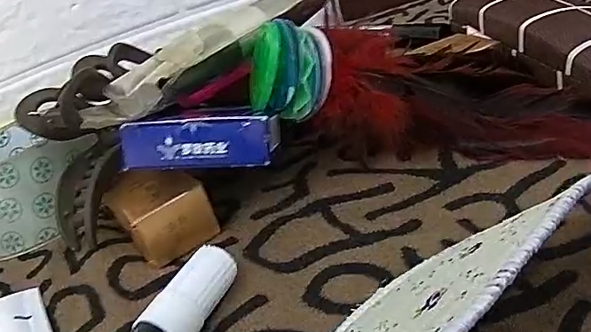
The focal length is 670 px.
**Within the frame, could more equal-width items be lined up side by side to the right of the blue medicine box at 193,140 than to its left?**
yes

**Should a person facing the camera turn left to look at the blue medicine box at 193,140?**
no

